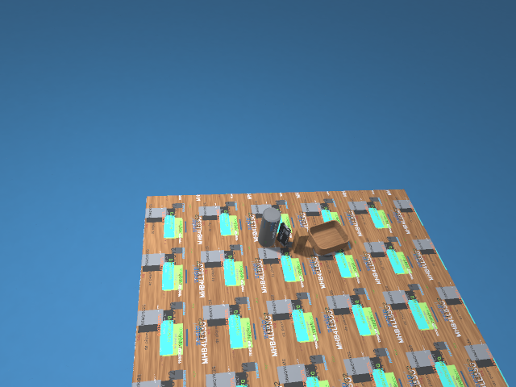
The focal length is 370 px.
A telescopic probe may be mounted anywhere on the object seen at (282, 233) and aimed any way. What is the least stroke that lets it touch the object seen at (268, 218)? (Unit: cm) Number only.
0.7

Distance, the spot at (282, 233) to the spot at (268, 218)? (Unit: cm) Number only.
9.9

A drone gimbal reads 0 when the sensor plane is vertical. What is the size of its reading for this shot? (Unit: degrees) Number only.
48

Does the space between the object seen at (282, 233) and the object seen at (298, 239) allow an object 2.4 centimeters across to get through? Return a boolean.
false

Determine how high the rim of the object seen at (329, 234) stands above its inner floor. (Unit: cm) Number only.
3.1

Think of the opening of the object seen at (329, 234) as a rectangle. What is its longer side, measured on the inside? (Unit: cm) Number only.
10.6

